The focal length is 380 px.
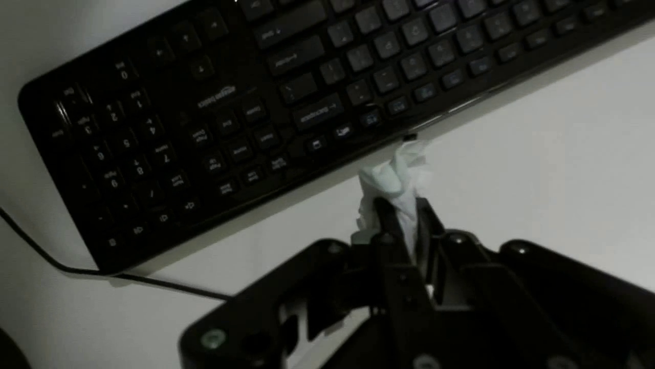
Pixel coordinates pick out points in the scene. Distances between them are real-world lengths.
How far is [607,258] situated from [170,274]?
0.324 metres

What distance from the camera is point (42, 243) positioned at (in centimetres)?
27.3

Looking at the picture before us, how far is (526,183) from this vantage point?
0.269 m

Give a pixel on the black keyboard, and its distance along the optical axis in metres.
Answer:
[287, 107], 0.242 metres

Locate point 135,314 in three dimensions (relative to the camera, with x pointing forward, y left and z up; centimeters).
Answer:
(28.3, 14.6, -9.7)

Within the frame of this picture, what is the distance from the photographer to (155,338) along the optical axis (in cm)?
28.6

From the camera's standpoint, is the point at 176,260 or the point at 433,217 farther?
the point at 176,260

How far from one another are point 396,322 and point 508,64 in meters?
0.211

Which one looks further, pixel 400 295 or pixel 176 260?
pixel 176 260

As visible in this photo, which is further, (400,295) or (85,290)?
(85,290)

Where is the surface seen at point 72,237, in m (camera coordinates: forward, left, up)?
(0.272, 0.186, -0.037)

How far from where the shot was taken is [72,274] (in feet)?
0.910

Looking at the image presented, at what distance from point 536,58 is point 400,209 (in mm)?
156

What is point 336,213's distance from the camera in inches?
10.75

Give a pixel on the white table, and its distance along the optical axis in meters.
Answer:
(537,168), 0.268 meters

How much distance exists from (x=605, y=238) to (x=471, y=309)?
0.244 metres

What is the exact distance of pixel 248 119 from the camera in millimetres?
241

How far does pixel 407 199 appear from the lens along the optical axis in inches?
6.19

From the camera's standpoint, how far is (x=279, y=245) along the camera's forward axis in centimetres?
27.6
